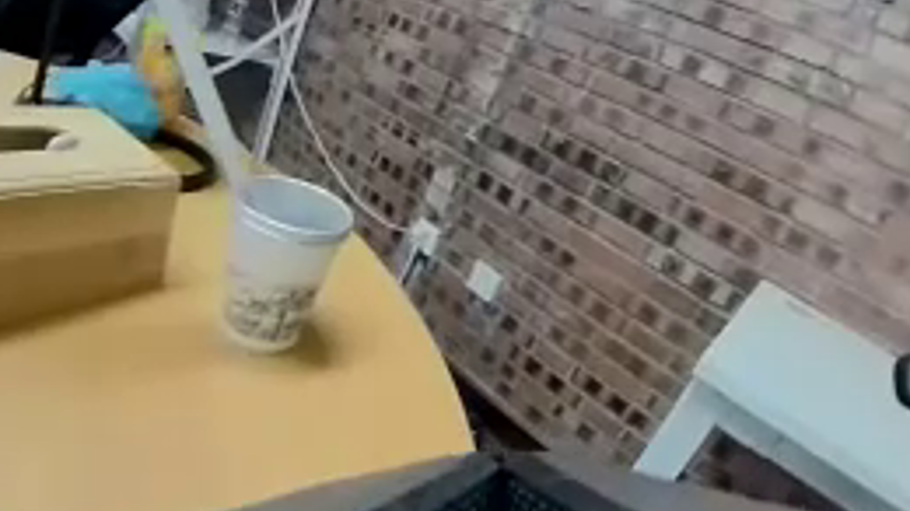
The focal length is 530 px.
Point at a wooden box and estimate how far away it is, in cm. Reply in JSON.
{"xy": [50, 218], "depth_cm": 23.8}
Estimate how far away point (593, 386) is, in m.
1.266
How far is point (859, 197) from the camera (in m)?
0.930
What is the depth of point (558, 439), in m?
1.316
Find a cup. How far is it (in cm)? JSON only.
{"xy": [274, 292], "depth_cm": 29.8}
